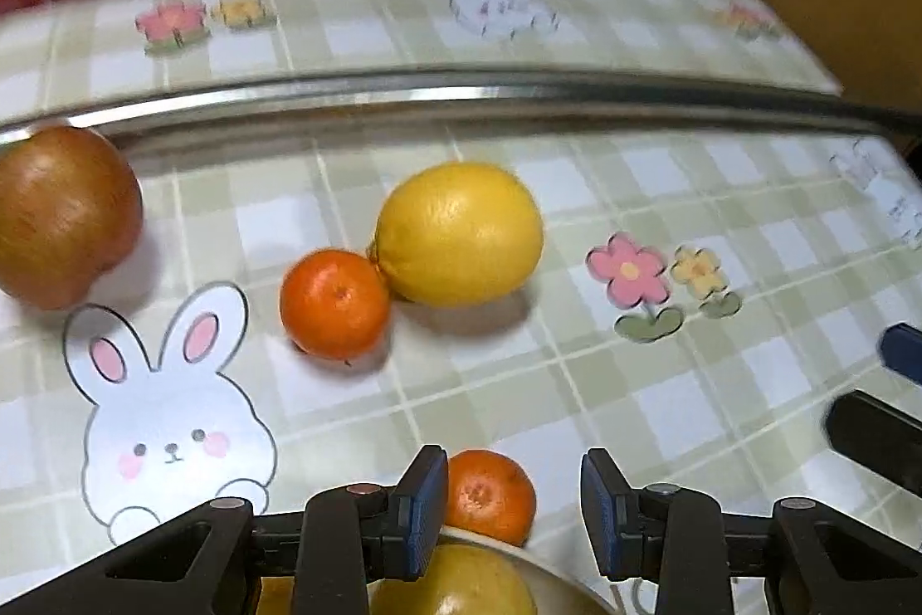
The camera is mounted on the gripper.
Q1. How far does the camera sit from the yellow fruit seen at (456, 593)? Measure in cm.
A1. 14.6 centimeters.

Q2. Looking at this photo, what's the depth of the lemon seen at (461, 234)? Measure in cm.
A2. 20.7 centimeters.

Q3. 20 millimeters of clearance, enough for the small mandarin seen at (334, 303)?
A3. No.

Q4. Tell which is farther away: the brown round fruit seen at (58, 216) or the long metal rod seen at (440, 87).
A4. The long metal rod.

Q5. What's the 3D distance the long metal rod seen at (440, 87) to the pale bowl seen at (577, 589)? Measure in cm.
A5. 21.5 centimeters.

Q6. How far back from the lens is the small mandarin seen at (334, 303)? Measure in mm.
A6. 197 millimeters.

